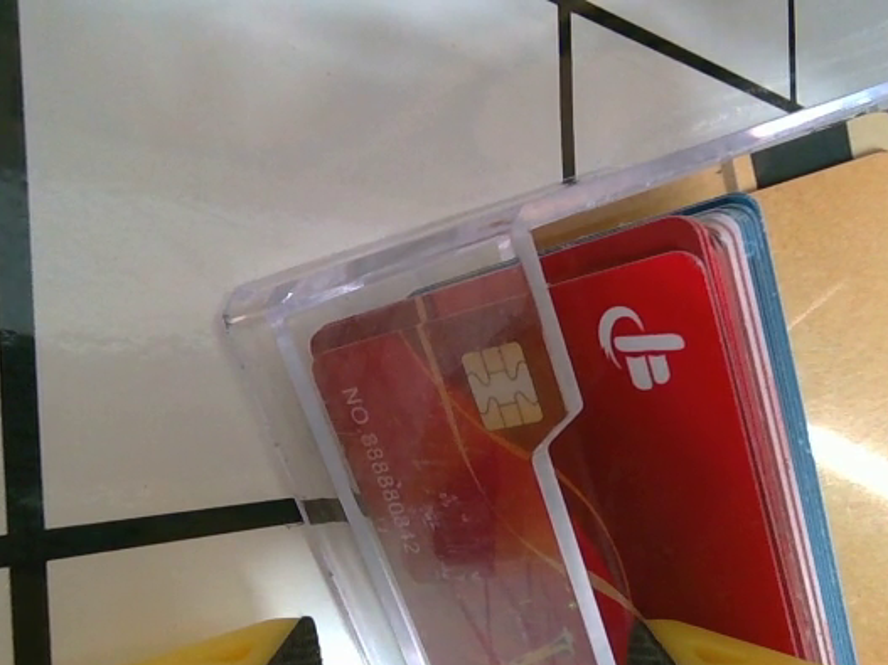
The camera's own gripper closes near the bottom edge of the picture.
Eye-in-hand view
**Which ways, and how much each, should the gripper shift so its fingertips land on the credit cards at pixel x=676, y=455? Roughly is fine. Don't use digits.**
right by two centimetres, up by three centimetres, back by zero centimetres

